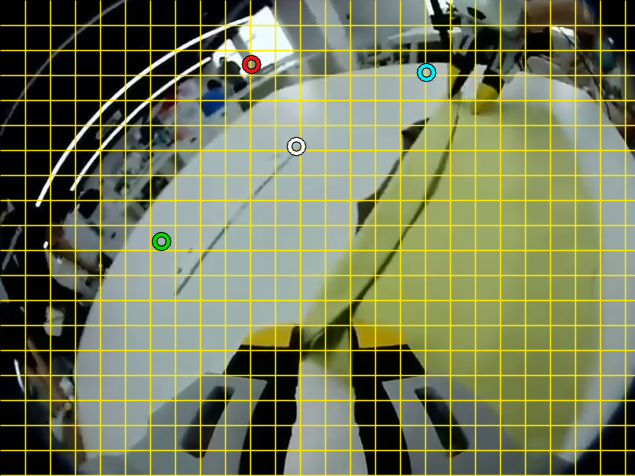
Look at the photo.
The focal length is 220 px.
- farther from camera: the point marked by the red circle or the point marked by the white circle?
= point marked by the red circle
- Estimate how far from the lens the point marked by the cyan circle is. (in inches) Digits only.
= 14.0
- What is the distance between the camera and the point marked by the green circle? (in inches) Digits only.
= 14.5
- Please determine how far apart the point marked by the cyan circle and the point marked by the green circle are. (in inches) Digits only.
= 26.9
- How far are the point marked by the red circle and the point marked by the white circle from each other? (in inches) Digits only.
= 232.9
